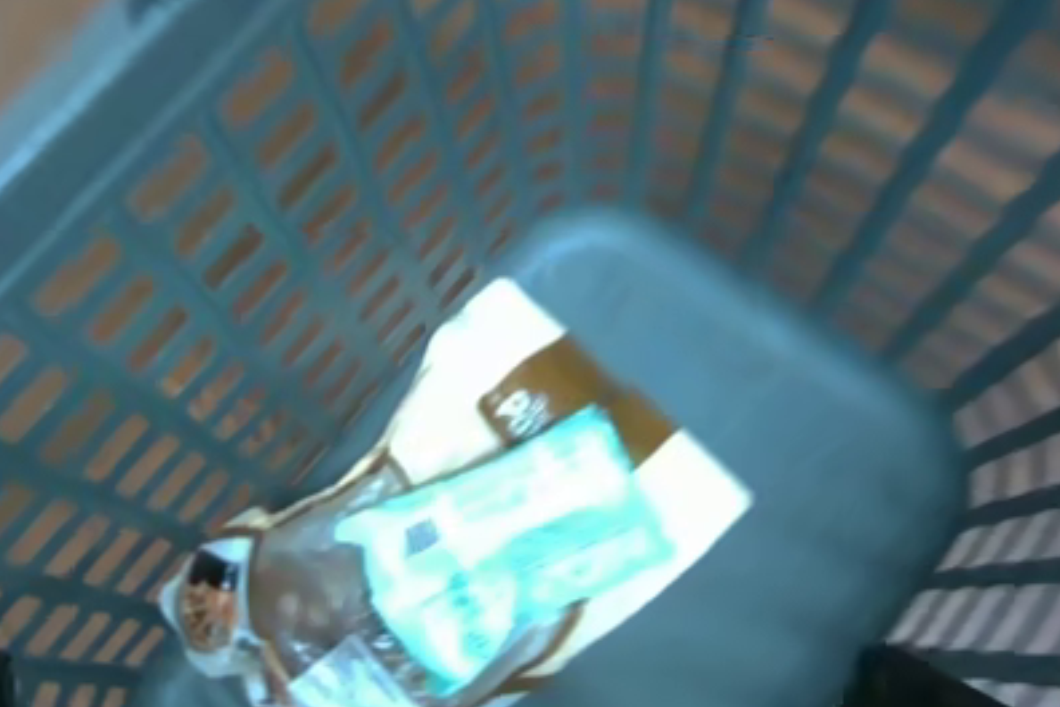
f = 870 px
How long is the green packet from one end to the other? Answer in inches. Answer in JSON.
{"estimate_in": 4.7}
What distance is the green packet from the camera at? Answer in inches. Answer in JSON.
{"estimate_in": 13.9}
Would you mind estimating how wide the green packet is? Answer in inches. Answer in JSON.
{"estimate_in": 2.7}
